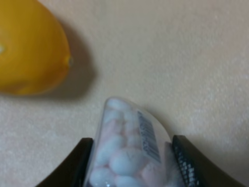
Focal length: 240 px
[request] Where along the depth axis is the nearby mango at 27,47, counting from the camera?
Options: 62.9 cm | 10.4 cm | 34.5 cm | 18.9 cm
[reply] 10.4 cm
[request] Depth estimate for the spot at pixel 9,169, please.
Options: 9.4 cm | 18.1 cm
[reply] 18.1 cm
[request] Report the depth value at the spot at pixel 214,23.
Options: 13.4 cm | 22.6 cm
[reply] 13.4 cm
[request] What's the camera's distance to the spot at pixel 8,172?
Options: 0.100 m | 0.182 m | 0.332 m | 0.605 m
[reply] 0.182 m
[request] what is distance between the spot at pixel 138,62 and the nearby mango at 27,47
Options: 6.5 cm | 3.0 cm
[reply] 6.5 cm
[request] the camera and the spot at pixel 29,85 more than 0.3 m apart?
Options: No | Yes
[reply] No
